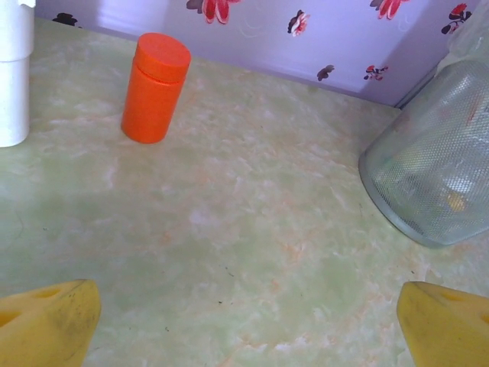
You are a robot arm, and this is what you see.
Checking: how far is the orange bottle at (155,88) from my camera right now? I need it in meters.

0.287

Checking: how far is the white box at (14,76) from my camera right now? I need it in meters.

0.215

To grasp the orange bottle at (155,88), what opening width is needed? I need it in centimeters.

5.0

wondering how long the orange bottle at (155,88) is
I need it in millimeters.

117

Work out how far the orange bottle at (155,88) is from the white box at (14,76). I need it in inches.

4.3

